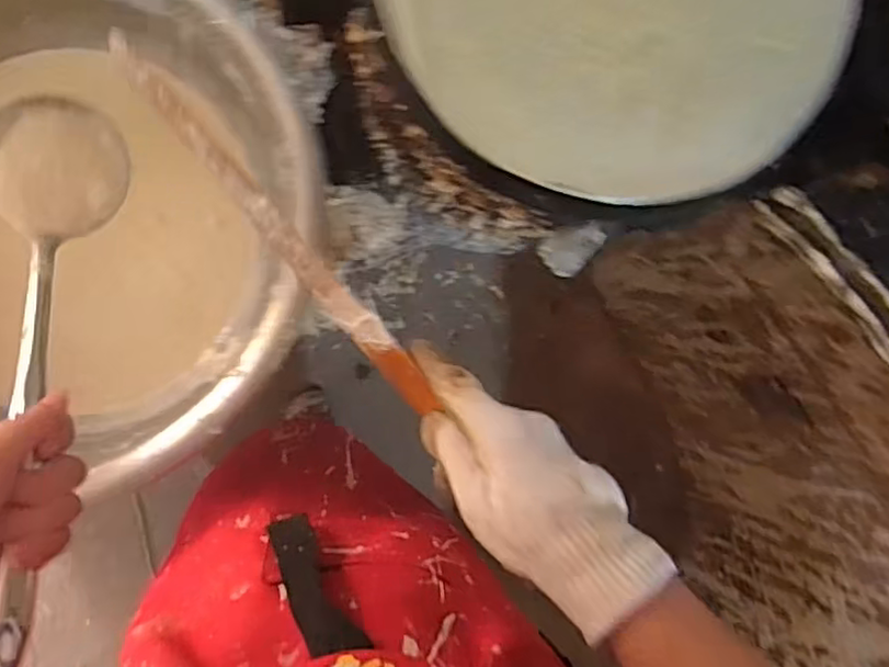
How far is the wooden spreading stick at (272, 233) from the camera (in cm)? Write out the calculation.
Opposite edges: (111, 35), (434, 413)
True span ≈ 32.0 cm
Span in pixels = √((434 - 111)² + (413 - 35)²) = 497 px
Focal length ≈ 700 px
Distance = focal length × true span / span in pixels = 700 × 32.0 / 497 = 45.1 cm
